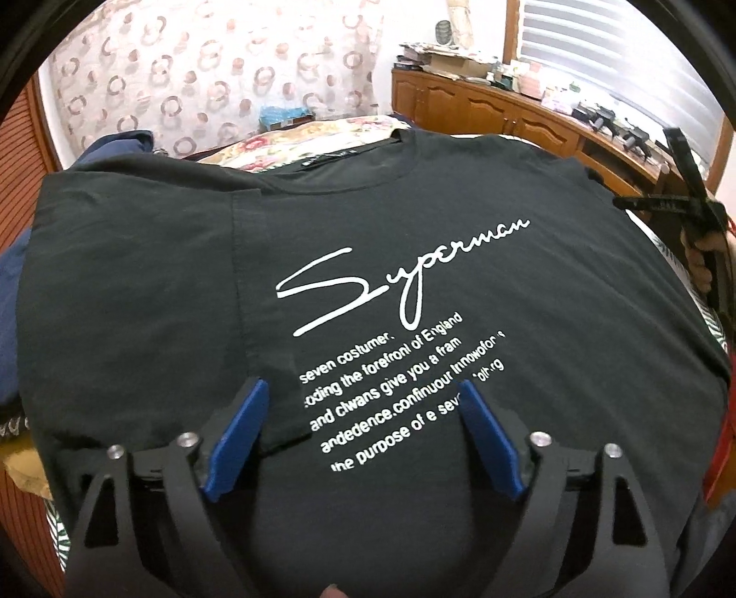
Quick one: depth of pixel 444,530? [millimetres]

About 79 millimetres from the camera.

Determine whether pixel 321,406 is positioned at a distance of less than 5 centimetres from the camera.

nope

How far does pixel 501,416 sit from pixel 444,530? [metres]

Roughly 0.05 metres in a straight line.

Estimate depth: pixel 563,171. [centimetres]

Estimated at 26 centimetres.

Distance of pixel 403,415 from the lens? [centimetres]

Roughly 11 centimetres.

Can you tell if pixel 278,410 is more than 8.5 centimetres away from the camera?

yep

